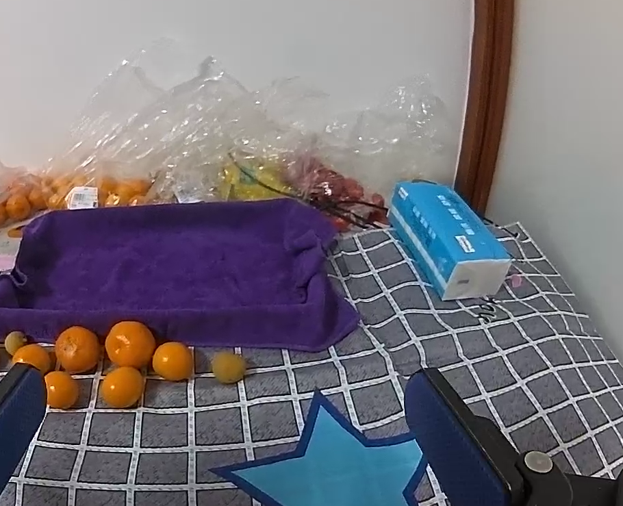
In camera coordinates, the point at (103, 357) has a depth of 34.4 centimeters.
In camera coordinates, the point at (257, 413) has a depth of 31.3 centimeters.
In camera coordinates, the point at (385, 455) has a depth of 28.8 centimeters.
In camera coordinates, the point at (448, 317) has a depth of 42.0 centimeters.
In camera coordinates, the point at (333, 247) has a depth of 51.6 centimeters.
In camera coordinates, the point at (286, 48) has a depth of 58.2 centimeters.
